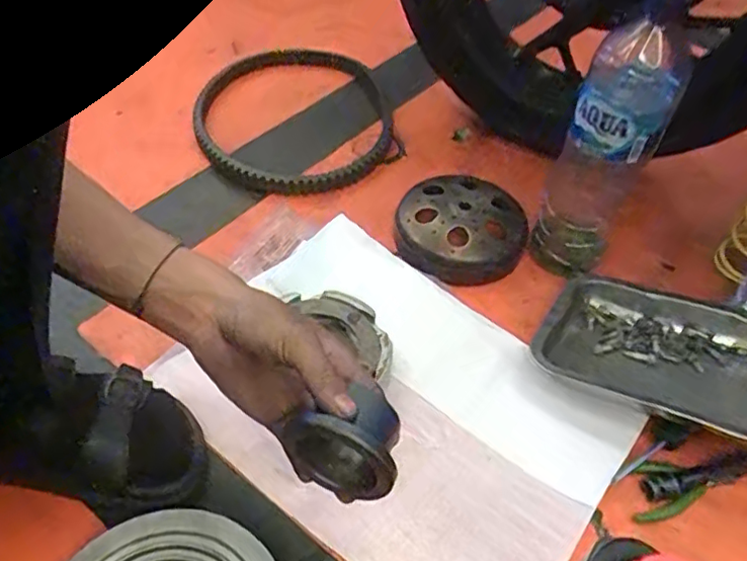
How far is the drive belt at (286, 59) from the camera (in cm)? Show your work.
Endpoints: (192, 121), (393, 121)
Real size: about 30.8 cm
Size in the image = 393 - 192 = 201 px
Focal length: about 610 px
Distance = focal length * real size / size in the image = 610 * 30.8 / 201 = 93.5 cm
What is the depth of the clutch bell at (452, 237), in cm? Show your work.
Endpoints: (393, 230), (528, 230)
Real size: about 16.0 cm
Size in the image = 528 - 393 = 135 px
Distance = focal length * real size / size in the image = 610 * 16.0 / 135 = 72.3 cm
